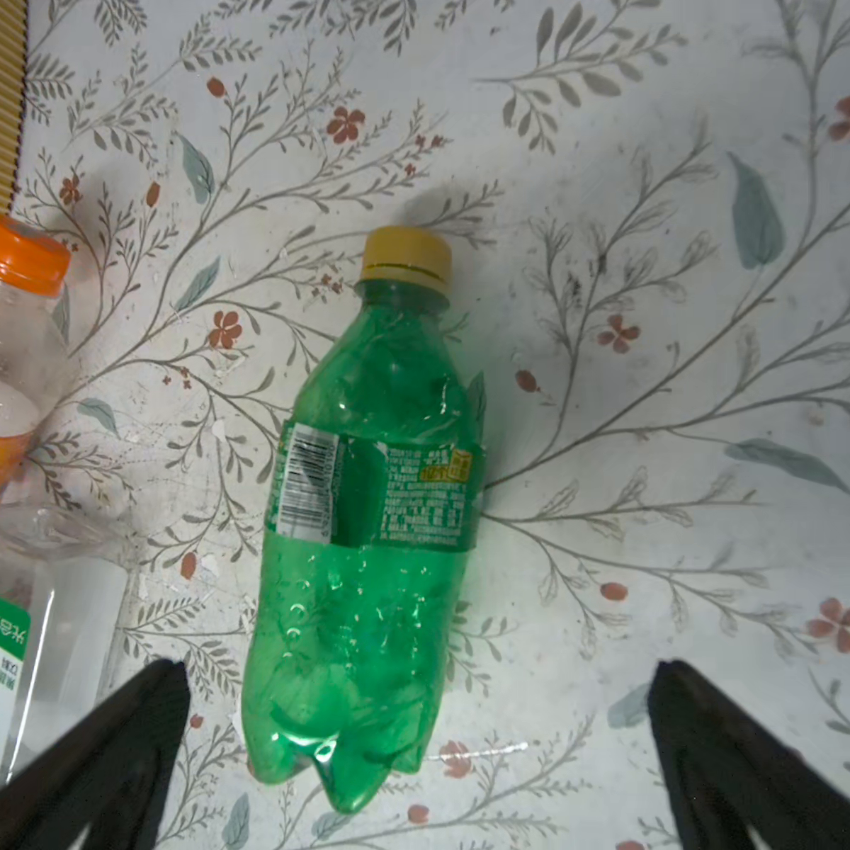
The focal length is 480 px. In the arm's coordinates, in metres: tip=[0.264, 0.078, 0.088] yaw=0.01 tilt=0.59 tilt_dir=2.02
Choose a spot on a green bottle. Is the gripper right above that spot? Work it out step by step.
Green bottle: at (361, 515)
Going straight down, the gripper lands at: (463, 602)
Gap right in the image ≈ -0.026 m
Gap up in the image ≈ 0.026 m
Image right, in the arm's axes = (cos(yaw), sin(yaw)) = (cos(0.01), sin(0.01)) = (1.000, 0.010)
Image up, in the arm's axes = (-sin(yaw), cos(yaw)) = (-0.010, 1.000)
Move = gap right · image right + gap up · image up = -0.026 · (1.000, 0.010) + 0.026 · (-0.010, 1.000) = (-0.026, 0.026) m
Goal = tip + move = (0.264, 0.078) + (-0.026, 0.026) = (0.238, 0.104) m
Distance to move = √((-0.026)² + 0.026²) = 0.037 m
Lined up (within 0.02 m)? 0.037 ≥ 0.02, so no
